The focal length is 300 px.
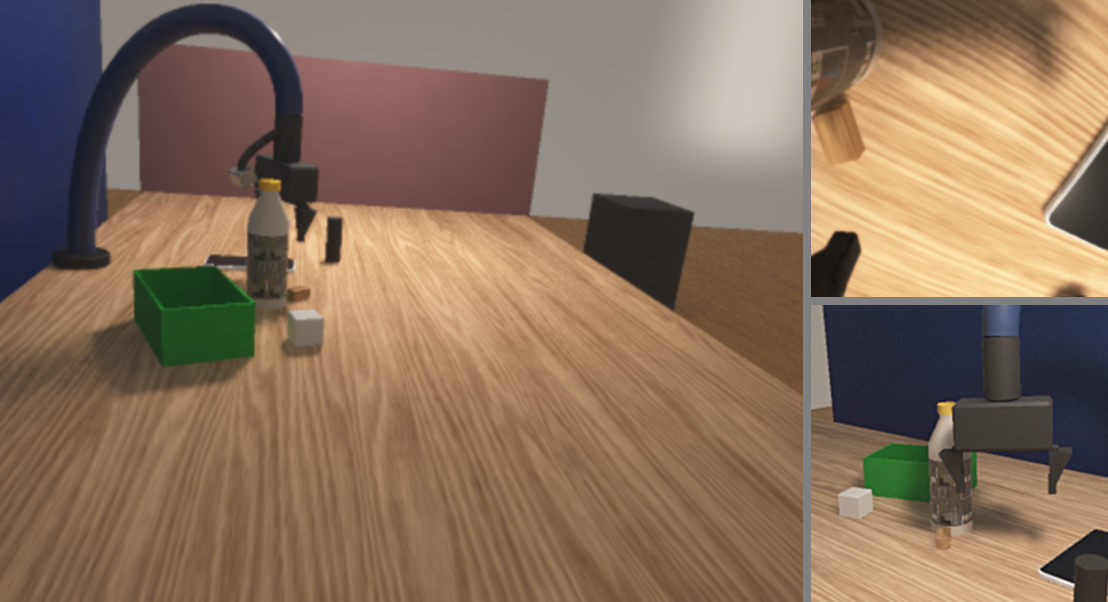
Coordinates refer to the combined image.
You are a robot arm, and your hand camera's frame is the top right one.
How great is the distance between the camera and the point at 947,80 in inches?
6.62

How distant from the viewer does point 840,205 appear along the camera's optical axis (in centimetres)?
20.1

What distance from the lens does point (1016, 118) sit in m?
0.177

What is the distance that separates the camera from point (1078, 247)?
0.711 ft

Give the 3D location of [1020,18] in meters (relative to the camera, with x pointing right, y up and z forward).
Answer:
(0.034, 0.073, 0.154)

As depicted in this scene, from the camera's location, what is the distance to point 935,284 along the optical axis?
23.1 centimetres

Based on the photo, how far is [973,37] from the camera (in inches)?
6.24

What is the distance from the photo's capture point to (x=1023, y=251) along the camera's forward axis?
8.55 inches

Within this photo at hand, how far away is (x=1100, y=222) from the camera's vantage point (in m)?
0.197

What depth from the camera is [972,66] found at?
0.165 meters

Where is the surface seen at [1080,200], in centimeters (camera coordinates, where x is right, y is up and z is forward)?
(8.2, -3.5, 19.0)

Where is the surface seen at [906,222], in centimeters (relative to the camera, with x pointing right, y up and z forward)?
(-3.8, -5.2, 20.6)
